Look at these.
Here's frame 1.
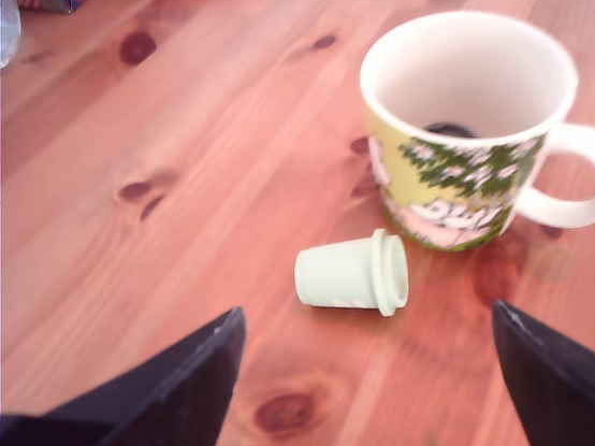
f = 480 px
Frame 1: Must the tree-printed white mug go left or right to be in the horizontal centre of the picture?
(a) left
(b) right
(a)
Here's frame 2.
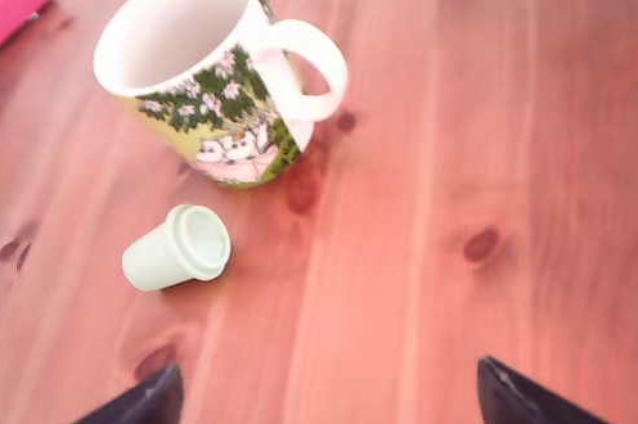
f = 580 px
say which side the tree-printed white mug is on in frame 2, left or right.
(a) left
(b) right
(a)
